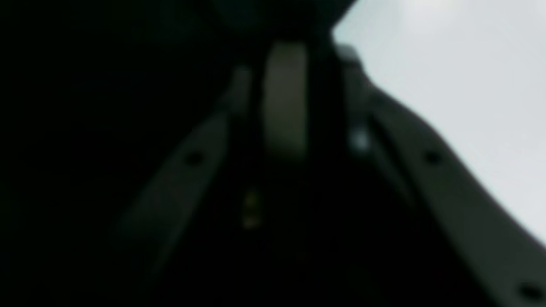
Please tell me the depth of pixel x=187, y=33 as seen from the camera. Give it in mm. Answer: 131
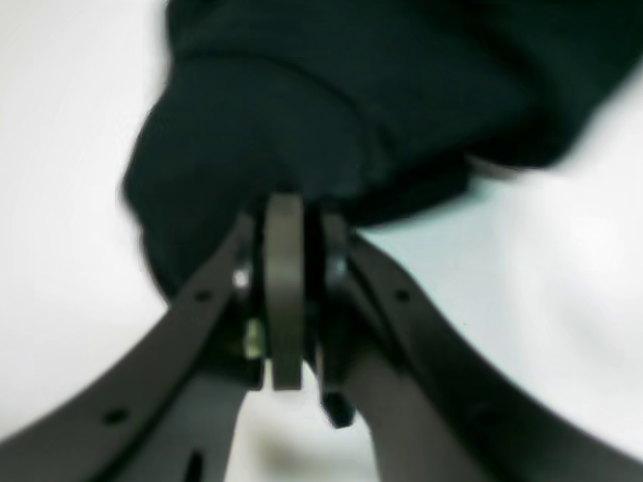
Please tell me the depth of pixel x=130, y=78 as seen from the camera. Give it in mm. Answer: 362
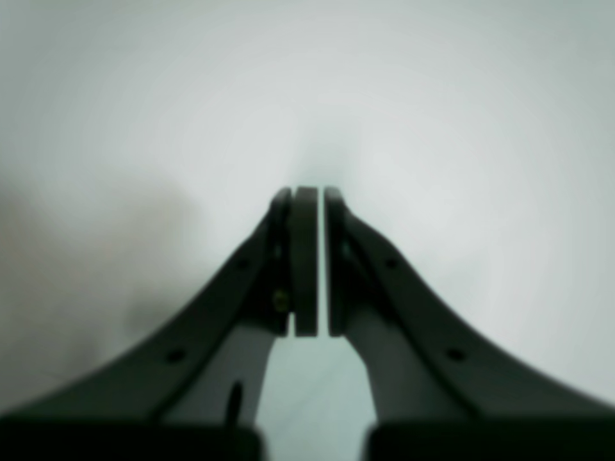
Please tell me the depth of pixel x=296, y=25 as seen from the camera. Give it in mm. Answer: 296
